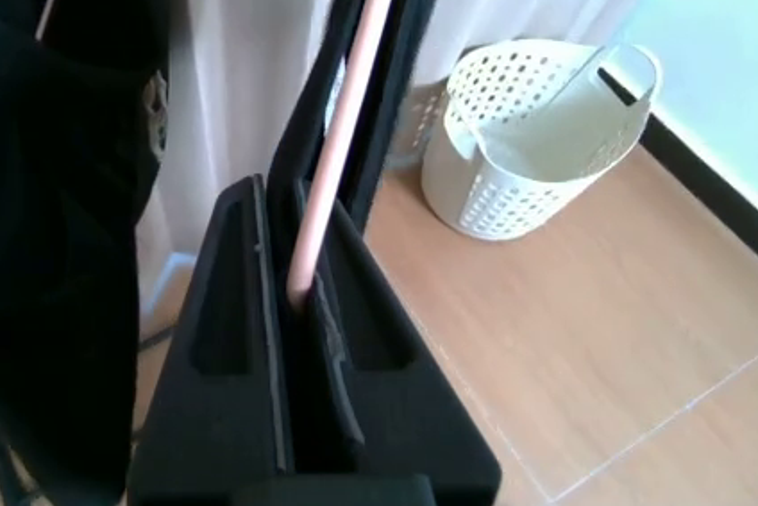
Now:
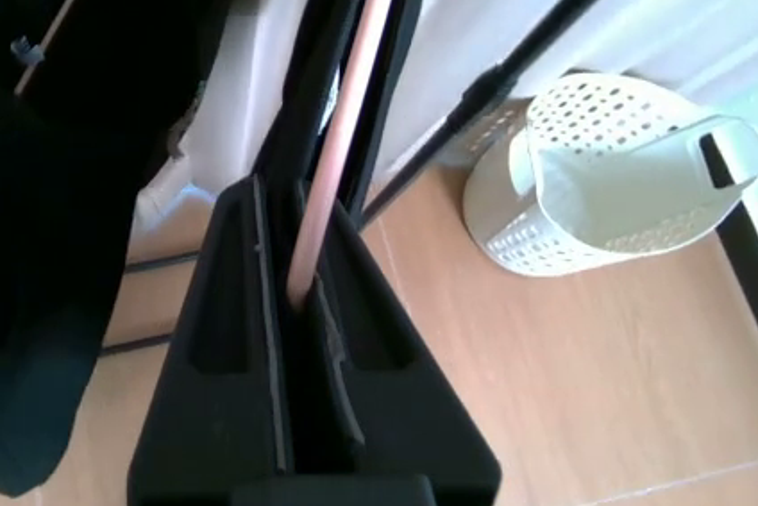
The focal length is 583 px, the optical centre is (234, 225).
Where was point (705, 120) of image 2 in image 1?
[594, 55]
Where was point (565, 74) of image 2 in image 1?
[464, 53]
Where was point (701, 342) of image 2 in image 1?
[680, 250]
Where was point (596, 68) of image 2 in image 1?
[488, 41]
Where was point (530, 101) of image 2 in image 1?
[444, 84]
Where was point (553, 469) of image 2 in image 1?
[601, 409]
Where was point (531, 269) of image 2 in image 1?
[507, 229]
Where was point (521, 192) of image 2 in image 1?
[468, 156]
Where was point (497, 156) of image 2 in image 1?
[438, 140]
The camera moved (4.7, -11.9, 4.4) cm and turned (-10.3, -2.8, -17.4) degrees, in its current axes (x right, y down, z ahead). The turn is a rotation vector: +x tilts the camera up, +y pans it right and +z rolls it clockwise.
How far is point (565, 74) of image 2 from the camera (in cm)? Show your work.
Same point in image 1: (464, 53)
Lens distortion: small
Without the rotation = (464, 53) rotated by (10.3, 2.8, 17.4) degrees = (574, 18)
Disparity in y = 18 - 74 = -56 px
Pixels from centre = 18 - 225 = -207 px
Depth = (focal length × move down - pixels from centre × move ahead) / disparity = (583 × (-11.9) - (-207) × 4.4) / (-56) = (-6937.7 - (-910.8)) / (-56) = -6026.9 / (-56) = 107.6 cm
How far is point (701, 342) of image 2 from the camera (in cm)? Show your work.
Same point in image 1: (680, 250)
Lens distortion: too large to triangulate
Depth by eye ≈ 133.0 cm
